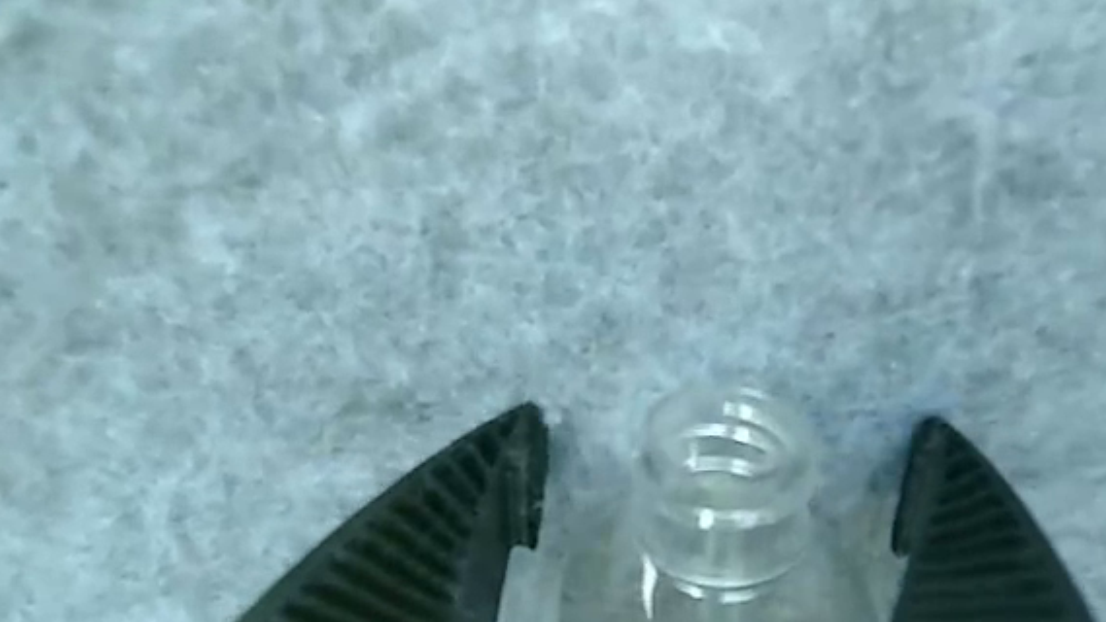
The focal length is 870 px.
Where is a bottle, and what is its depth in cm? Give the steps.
Pixel: (727, 545)
Edges: (566, 561), (846, 561)
Apparent span = 846 - 566 = 280 px
Actual span: about 3.8 cm
Distance = focal length * actual span / apparent span = 870 * 3.8 / 280 = 11.8 cm
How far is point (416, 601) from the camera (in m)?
0.089
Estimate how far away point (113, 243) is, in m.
0.105
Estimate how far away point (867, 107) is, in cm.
9.5
